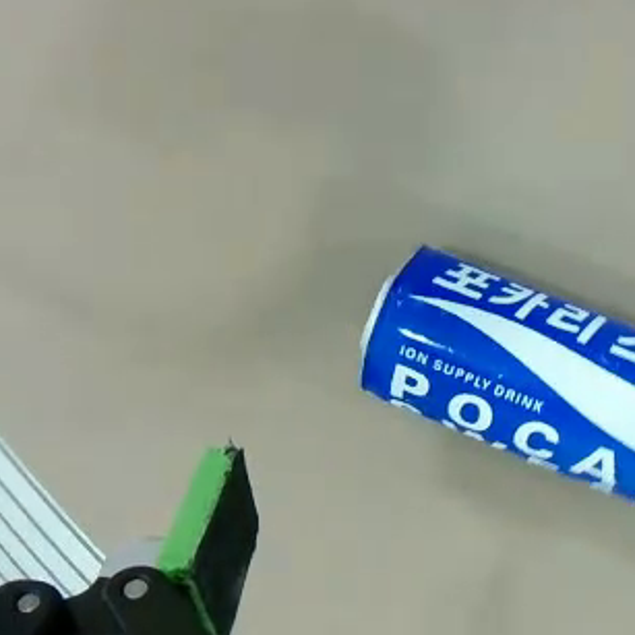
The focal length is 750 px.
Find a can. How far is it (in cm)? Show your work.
Position in the image: (563, 385)
Endpoints: (545, 467), (604, 314)
Size in the image = √((604 − 545)² + (467 − 314)²) = 164 px
Actual size ≈ 5.0 cm
Distance = focal length × actual size ÷ size in the image = 750 × 5.0 ÷ 164 = 22.9 cm
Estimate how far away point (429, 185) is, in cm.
27.1
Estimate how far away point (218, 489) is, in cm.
12.2
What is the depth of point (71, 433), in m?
0.320
